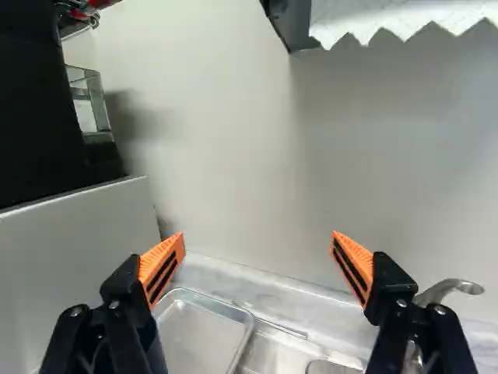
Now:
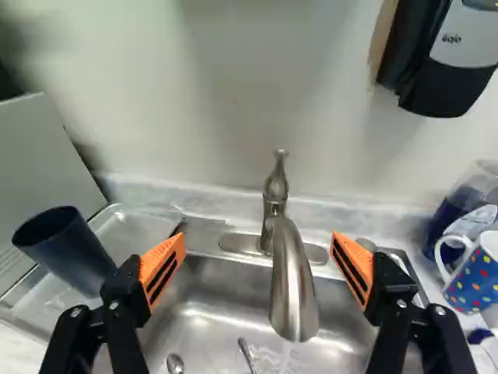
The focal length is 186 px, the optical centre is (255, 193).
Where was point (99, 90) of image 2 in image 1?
[194, 174]
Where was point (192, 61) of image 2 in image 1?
[301, 152]
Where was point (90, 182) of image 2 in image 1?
hidden
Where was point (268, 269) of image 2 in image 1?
out of view
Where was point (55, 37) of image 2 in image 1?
[167, 127]
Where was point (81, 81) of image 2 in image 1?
[180, 165]
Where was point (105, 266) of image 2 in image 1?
out of view
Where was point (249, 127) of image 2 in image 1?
[359, 221]
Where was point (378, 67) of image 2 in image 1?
out of view
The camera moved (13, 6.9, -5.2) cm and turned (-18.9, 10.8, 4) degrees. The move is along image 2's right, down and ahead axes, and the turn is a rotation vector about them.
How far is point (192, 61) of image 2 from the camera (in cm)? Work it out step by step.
Match in image 1: (301, 152)
Lens distortion: small
Without the rotation = (301, 152) rotated by (18.9, -10.8, -4) degrees = (263, 80)
Parallax in x = 263 - 192 = 71 px
Pixels from centre = 263 - 255 = 8 px
Depth = (focal length * move right - pixels from centre * move ahead) / parallax = (186 * 13 - 8 * (-5.2)) / 71 = (2418 - (-41.6)) / 71 = 2459.6 / 71 = 34.6 cm
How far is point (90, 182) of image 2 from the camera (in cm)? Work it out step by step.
Match in image 1: hidden, so can't triangulate
Estimated depth: about 47.4 cm
